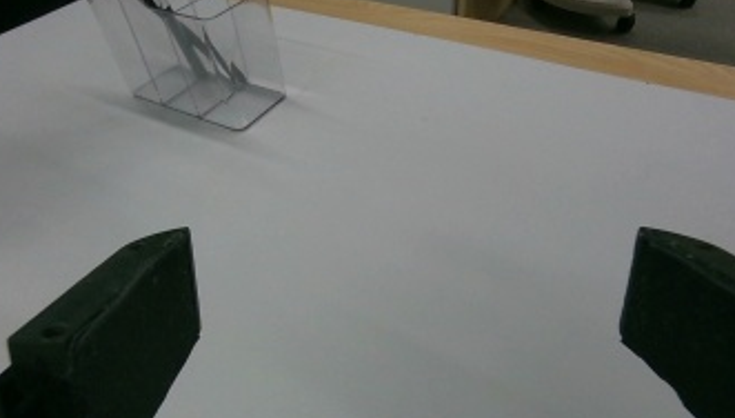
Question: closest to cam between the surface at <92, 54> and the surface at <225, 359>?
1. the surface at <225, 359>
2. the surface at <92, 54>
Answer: 1.

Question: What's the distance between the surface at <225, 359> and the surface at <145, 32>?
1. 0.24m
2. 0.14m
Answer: 1.

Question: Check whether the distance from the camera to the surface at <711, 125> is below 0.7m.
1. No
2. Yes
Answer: 2.

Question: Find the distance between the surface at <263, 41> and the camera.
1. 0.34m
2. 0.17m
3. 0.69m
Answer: 1.

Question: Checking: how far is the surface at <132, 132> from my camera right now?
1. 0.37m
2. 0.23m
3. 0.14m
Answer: 1.

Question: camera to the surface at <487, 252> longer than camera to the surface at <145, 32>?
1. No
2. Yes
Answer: 1.

